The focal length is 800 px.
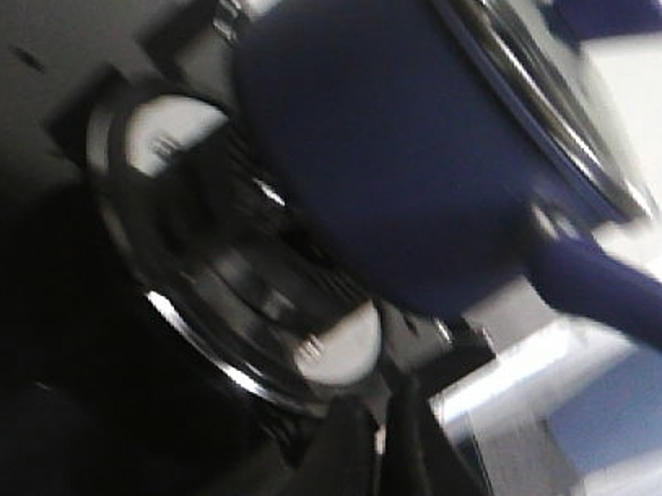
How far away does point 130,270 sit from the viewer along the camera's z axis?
0.973 ft

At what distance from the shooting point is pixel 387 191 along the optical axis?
26.3cm

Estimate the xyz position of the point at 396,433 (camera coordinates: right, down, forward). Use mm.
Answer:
(8, 23, 98)

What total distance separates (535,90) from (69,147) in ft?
0.59

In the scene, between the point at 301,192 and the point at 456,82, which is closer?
the point at 456,82

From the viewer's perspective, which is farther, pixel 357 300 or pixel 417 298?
pixel 357 300

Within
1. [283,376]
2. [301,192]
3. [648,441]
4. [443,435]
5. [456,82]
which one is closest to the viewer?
[443,435]

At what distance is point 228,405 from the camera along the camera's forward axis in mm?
299

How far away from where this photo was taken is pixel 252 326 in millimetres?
323

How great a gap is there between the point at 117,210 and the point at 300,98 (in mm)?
87

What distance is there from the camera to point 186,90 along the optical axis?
39.7 centimetres

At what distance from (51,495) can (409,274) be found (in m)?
0.13

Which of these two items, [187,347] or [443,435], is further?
[187,347]

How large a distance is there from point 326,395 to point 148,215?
0.10m

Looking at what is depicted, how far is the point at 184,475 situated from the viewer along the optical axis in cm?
26.7

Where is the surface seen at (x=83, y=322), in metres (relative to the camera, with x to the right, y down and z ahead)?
(-0.081, 0.024, 0.270)

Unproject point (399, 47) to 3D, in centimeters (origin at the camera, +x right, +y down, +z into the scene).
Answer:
(2.1, -6.2, 24.8)

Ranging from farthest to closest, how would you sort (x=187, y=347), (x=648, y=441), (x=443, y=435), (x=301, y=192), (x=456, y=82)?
(x=648, y=441) > (x=187, y=347) > (x=301, y=192) > (x=456, y=82) > (x=443, y=435)

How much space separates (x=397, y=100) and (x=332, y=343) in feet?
0.47

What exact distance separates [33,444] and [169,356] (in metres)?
0.07

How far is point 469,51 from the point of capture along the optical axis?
0.771 ft

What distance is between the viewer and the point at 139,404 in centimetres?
26.8

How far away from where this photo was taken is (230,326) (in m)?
0.31
